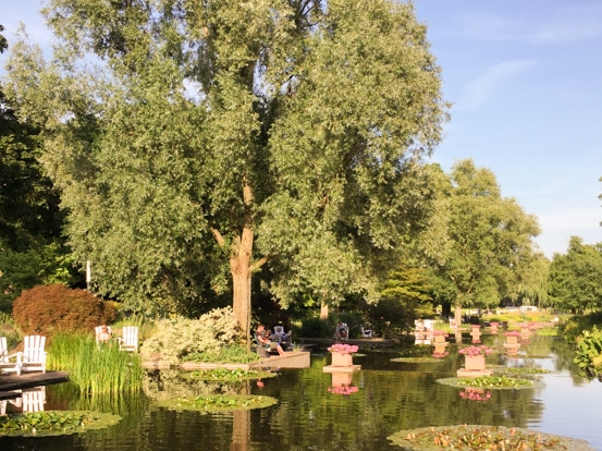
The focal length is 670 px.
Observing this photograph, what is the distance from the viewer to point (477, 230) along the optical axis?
53910 mm

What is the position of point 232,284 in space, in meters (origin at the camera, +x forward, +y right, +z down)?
(28.91, -2.99, 2.59)

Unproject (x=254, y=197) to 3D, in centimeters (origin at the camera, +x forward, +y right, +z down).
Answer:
(2415, -170, -100)

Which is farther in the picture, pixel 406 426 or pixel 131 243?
pixel 131 243

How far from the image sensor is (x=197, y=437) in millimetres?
11097

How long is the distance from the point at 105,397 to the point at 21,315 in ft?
32.2

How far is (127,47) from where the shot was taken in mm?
25939

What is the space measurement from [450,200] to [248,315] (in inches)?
1251

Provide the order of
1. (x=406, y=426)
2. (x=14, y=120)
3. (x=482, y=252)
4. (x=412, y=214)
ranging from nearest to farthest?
(x=406, y=426), (x=412, y=214), (x=14, y=120), (x=482, y=252)

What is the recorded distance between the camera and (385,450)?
10.3 m

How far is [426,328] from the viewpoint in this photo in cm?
4594

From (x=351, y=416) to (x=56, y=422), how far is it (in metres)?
5.70

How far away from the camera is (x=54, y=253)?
4632 centimetres

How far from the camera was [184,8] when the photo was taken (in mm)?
24418

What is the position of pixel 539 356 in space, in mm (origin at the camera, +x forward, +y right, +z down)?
(29698, 10551, 5821)

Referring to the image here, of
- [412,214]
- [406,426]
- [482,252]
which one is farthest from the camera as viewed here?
[482,252]

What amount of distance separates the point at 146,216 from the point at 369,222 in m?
7.73

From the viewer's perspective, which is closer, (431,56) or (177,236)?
(177,236)

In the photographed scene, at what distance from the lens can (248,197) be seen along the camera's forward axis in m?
24.1

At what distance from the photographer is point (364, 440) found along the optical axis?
11.0 m

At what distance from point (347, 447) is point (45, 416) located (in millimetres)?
5611

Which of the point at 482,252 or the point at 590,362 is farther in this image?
the point at 482,252

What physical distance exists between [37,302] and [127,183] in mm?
5621
